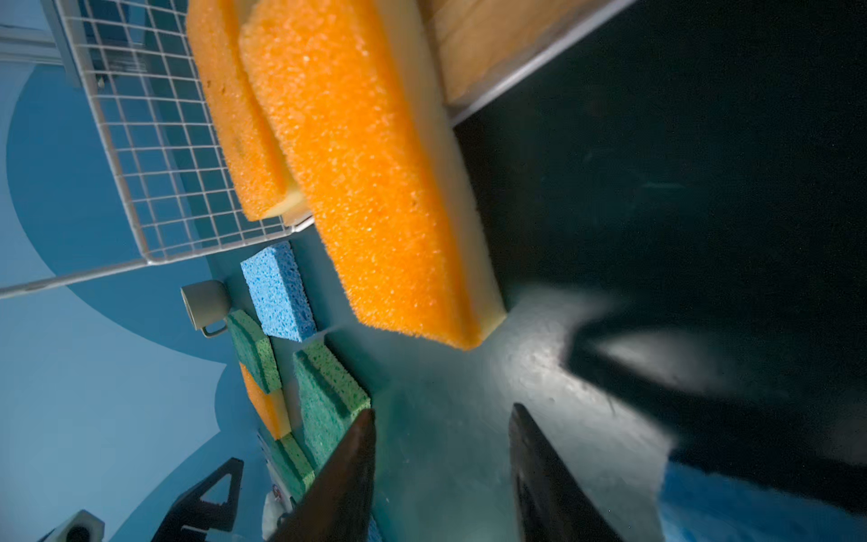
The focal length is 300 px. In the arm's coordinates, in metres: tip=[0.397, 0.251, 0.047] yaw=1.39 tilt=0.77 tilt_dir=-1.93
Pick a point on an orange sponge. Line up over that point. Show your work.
Orange sponge: pixel (338, 64)
Going straight down, the gripper lands at: (497, 374)
Error right in the picture ≈ -0.034 m
Error up in the picture ≈ 0.097 m
Picture right, in the arm's axes = (cos(yaw), sin(yaw)) = (cos(1.39), sin(1.39)) = (0.180, 0.984)
Picture up, in the arm's axes = (-sin(yaw), cos(yaw)) = (-0.984, 0.180)
Move = error right * picture right + error up * picture up = -0.034 * (0.180, 0.984) + 0.097 * (-0.984, 0.180) = (-0.102, -0.016) m
Target = tip + move = (0.397, 0.251) + (-0.102, -0.016) = (0.295, 0.235) m
Length of the move = sqrt((-0.102)^2 + (-0.016)^2) = 0.103 m
Lined up before the move (within 0.02 m)? 0.103 >= 0.02, so no
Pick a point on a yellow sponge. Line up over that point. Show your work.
Yellow sponge: pixel (269, 403)
Going straight down, the gripper lands at: (497, 374)
Error right in the picture ≈ -0.312 m
Error up in the picture ≈ -0.215 m
Picture right, in the arm's axes = (cos(yaw), sin(yaw)) = (cos(1.39), sin(1.39)) = (0.180, 0.984)
Picture up, in the arm's axes = (-sin(yaw), cos(yaw)) = (-0.984, 0.180)
Move = error right * picture right + error up * picture up = -0.312 * (0.180, 0.984) + (-0.215) * (-0.984, 0.180) = (0.155, -0.346) m
Target = tip + move = (0.397, 0.251) + (0.155, -0.346) = (0.552, -0.095) m
Length of the move = sqrt(0.155^2 + (-0.346)^2) = 0.379 m
Lined up before the move (within 0.02 m)? 0.379 >= 0.02, so no
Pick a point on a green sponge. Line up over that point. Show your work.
Green sponge: pixel (251, 341)
Going straight down, the gripper lands at: (497, 374)
Error right in the picture ≈ -0.315 m
Error up in the picture ≈ -0.128 m, after correcting for the viewing angle (in raw pixels, the point is above the landing spot)
Picture right, in the arm's axes = (cos(yaw), sin(yaw)) = (cos(1.39), sin(1.39)) = (0.180, 0.984)
Picture up, in the arm's axes = (-sin(yaw), cos(yaw)) = (-0.984, 0.180)
Move = error right * picture right + error up * picture up = -0.315 * (0.180, 0.984) + (-0.128) * (-0.984, 0.180) = (0.069, -0.333) m
Target = tip + move = (0.397, 0.251) + (0.069, -0.333) = (0.466, -0.082) m
Length of the move = sqrt(0.069^2 + (-0.333)^2) = 0.340 m
Lined up before the move (within 0.02 m)? 0.340 >= 0.02, so no
